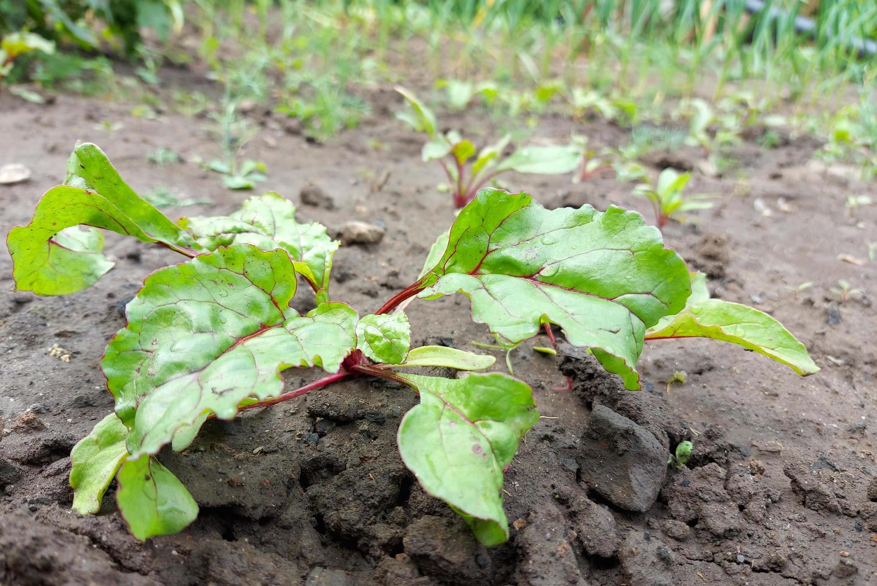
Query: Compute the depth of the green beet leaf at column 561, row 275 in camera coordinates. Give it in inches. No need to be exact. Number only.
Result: 8
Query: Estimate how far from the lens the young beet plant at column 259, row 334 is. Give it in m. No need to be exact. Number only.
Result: 0.20
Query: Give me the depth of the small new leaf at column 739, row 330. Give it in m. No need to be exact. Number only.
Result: 0.21
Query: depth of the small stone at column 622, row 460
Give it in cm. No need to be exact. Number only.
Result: 21
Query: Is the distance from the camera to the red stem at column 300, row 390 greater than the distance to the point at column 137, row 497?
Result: yep
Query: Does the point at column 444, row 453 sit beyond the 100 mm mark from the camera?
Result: yep
